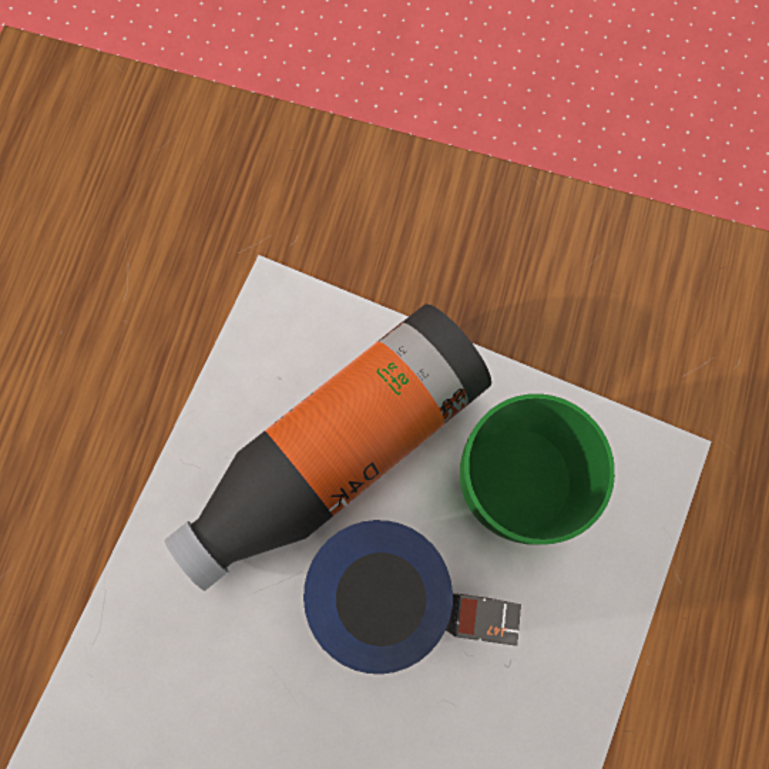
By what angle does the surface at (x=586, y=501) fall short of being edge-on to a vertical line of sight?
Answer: ~6°.
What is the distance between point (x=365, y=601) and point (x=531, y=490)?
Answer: ~6 inches.
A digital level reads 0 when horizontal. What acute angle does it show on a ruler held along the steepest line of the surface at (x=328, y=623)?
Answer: ~60°.
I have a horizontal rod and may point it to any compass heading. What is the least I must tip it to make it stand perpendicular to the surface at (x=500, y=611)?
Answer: ~89°.
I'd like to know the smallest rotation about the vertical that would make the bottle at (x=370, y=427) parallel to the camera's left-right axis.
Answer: ~40°.
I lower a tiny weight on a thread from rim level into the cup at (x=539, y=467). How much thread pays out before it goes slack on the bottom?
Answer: ~2 inches.
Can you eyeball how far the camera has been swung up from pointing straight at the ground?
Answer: ~13°.
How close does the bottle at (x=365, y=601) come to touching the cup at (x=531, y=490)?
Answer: ~1 inch.
